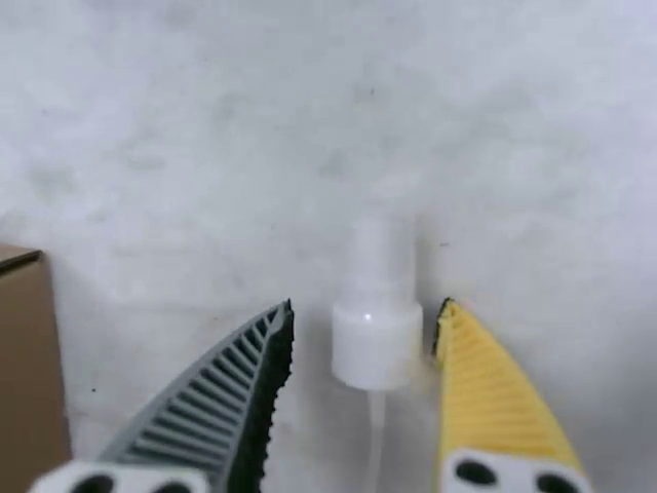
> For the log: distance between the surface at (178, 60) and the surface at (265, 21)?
3.0 centimeters
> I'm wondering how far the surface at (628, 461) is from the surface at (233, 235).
14.9 centimeters
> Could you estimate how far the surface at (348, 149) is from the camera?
14.0 centimeters
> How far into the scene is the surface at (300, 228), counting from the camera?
14.8 centimeters
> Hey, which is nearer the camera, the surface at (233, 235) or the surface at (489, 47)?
The surface at (489, 47)
